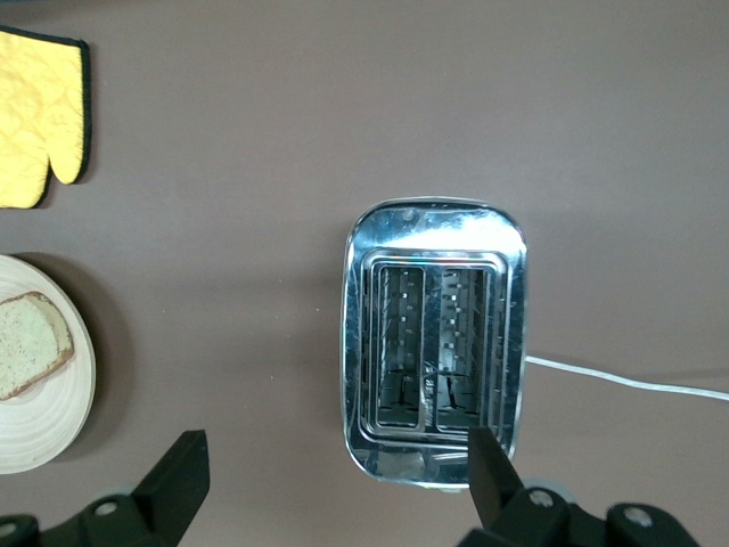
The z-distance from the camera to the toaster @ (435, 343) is 369 mm.
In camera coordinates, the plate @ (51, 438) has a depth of 599 mm.
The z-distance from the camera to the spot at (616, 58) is 488 mm.
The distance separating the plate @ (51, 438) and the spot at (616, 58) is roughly 858 mm.
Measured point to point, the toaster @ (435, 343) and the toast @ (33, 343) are 561 mm apart.
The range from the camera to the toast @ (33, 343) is 595 mm.
